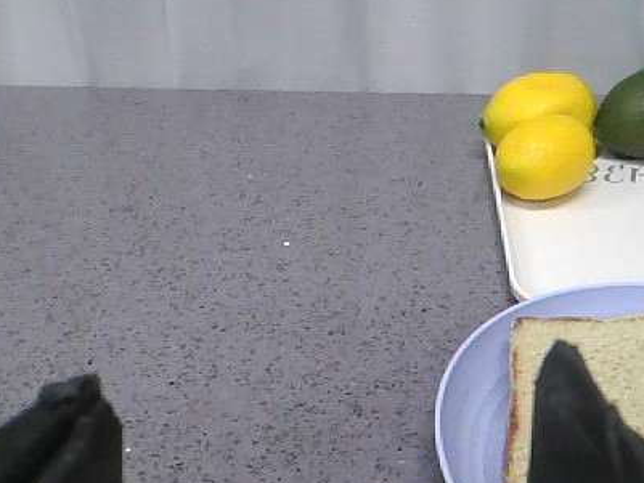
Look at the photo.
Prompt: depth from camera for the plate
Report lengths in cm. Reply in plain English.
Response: The camera is 36.0 cm from the plate.

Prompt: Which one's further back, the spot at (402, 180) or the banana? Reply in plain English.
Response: I can't see the banana here.

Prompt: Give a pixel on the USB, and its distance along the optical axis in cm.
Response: This photo doesn't show any USB.

